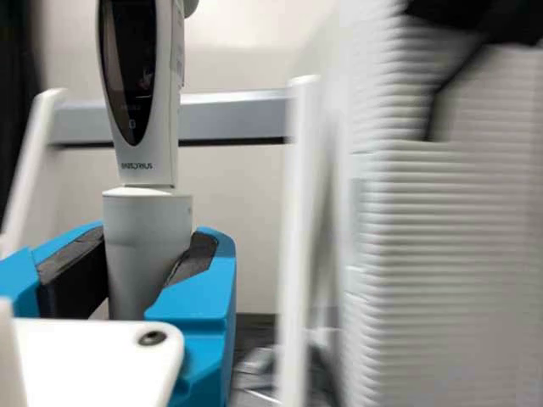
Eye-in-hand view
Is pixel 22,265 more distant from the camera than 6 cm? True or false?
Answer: true
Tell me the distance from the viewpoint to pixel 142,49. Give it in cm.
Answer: 10.5 cm
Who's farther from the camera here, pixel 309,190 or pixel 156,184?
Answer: pixel 309,190
